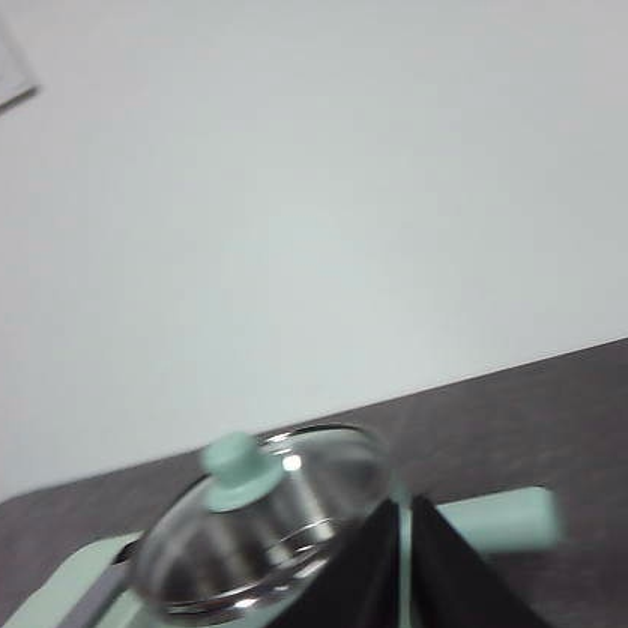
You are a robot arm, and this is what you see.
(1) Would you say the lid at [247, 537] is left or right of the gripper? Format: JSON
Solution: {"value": "left"}
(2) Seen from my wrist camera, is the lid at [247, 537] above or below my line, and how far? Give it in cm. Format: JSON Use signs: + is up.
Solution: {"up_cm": -13.7}
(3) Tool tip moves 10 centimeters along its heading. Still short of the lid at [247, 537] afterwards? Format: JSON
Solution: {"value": true}
